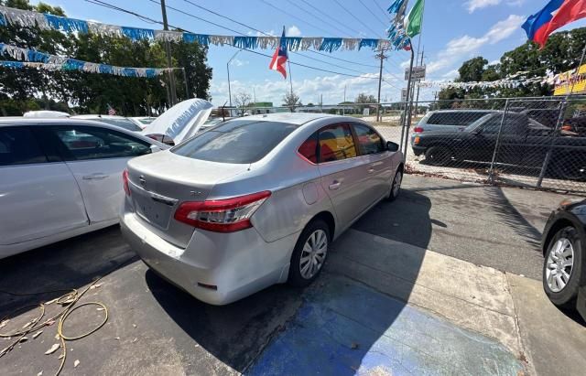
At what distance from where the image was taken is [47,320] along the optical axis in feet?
7.13

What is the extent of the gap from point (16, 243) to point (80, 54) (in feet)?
105

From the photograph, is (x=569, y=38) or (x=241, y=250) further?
(x=569, y=38)

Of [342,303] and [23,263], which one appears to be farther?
[23,263]

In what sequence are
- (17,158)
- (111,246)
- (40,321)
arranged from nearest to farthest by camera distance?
1. (40,321)
2. (17,158)
3. (111,246)

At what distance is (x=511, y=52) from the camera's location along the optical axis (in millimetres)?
36781

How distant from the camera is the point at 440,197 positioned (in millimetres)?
5262

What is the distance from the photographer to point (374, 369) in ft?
5.70

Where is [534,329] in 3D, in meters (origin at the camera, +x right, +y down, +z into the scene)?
(1.95, 1.15, 2.08)

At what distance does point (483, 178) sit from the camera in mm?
6598

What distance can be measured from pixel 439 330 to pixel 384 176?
7.71 feet

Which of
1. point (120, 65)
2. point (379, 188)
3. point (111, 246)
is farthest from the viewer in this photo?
point (120, 65)

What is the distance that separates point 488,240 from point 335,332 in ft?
9.28

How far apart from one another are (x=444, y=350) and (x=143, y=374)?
211 cm

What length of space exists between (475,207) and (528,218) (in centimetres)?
74

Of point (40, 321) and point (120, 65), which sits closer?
point (40, 321)

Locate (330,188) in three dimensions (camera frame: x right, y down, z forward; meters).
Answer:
(0.37, 0.00, 2.56)

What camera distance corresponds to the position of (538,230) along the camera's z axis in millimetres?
3832

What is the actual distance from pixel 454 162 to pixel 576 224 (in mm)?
6553

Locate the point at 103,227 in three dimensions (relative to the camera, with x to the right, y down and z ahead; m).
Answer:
(-2.44, 0.51, 3.30)

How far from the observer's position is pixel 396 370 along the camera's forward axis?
68.0 inches

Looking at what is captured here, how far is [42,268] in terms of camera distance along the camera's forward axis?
9.41 feet

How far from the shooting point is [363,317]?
2.18 metres
